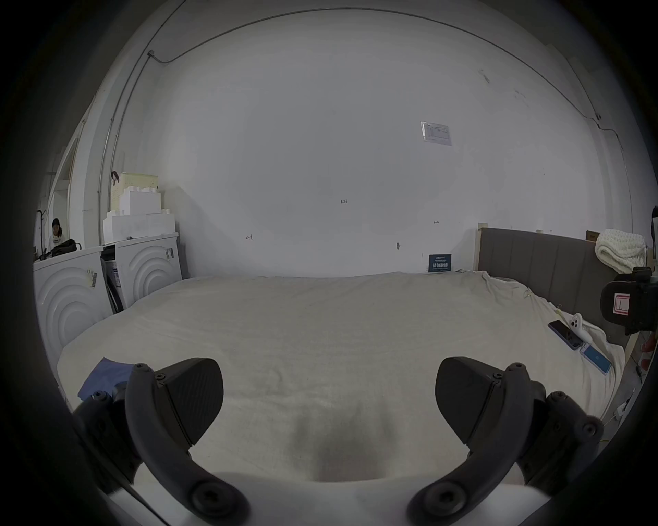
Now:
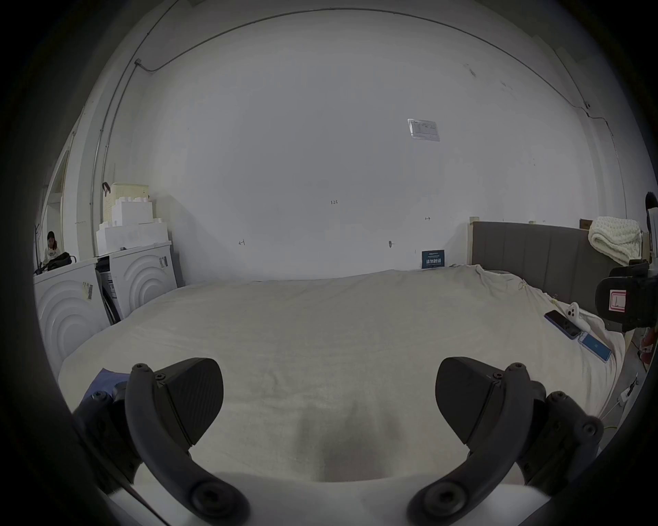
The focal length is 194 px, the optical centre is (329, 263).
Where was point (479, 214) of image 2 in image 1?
[488, 221]
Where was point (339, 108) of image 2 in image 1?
[352, 108]
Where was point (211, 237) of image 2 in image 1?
[219, 231]
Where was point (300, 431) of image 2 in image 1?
[303, 429]
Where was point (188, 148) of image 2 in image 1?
[199, 141]
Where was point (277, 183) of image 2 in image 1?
[287, 180]
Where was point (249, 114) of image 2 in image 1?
[262, 110]
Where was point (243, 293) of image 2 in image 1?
[249, 288]
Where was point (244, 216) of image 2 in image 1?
[253, 212]
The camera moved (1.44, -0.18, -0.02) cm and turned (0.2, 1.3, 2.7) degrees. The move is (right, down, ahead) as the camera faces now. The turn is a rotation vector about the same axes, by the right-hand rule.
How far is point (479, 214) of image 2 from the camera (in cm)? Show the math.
Match in image 1: (488, 221)
Lens distortion: too large to triangulate
Estimated depth ≈ 111.5 cm
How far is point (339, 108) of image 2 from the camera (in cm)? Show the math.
Match in image 1: (352, 108)
Lens distortion: too large to triangulate
Estimated depth ≈ 102.3 cm
